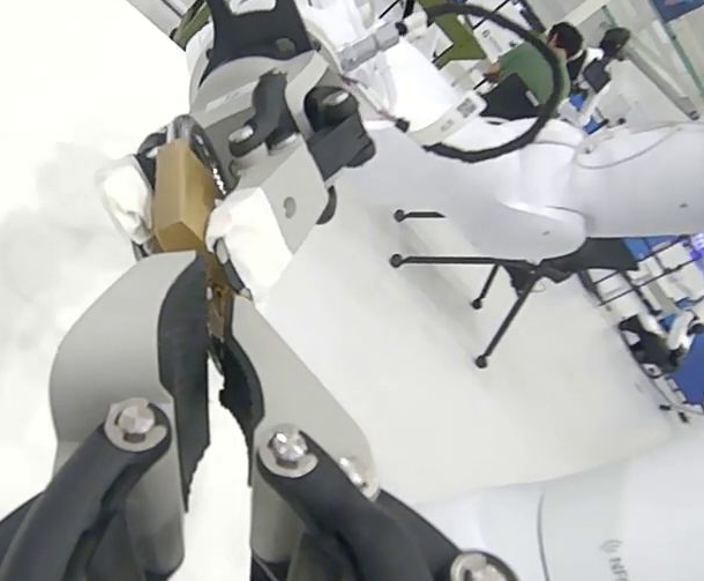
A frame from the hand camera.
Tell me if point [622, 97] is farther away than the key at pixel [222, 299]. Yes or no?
yes

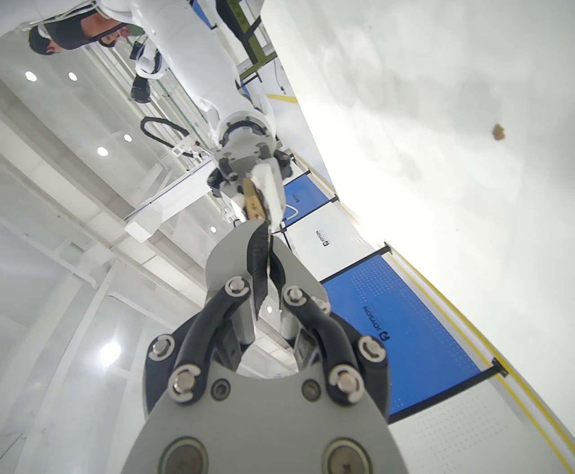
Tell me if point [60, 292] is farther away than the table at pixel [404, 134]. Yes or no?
yes

